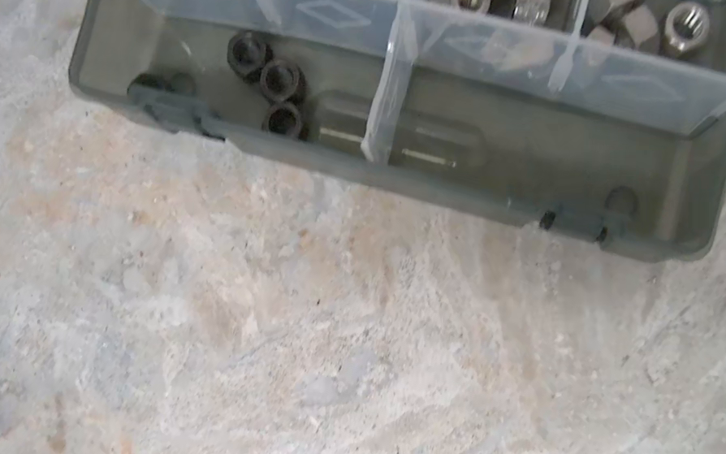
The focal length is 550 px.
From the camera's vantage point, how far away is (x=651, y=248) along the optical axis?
22.5 cm

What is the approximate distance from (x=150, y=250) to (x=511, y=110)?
0.206 meters

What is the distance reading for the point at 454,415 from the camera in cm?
26.6

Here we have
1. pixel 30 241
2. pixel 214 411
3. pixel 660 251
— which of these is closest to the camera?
pixel 660 251

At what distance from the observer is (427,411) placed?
0.881ft

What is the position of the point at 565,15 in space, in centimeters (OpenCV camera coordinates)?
(10.1, -9.5, 28.0)

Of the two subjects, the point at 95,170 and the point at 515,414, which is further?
the point at 95,170

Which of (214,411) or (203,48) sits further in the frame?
(203,48)

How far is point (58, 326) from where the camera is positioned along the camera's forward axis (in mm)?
311

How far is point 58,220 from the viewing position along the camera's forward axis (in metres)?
0.322

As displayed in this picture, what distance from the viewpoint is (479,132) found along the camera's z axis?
0.946 feet

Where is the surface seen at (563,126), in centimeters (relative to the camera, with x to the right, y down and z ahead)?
(10.3, -4.6, 28.2)

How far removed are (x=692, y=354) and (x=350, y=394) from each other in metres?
0.173

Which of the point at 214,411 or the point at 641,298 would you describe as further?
the point at 214,411

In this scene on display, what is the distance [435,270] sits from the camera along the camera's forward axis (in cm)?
28.1

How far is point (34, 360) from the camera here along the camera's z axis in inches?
12.18

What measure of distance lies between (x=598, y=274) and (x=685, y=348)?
0.177 feet

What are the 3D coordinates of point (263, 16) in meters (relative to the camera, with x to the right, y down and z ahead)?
(-0.050, -0.097, 0.302)

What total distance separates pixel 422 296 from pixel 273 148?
100 mm

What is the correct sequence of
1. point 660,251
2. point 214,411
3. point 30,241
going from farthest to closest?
1. point 30,241
2. point 214,411
3. point 660,251

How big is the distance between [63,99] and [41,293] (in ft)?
0.338

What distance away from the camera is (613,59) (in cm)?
23.0

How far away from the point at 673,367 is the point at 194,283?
0.252 meters
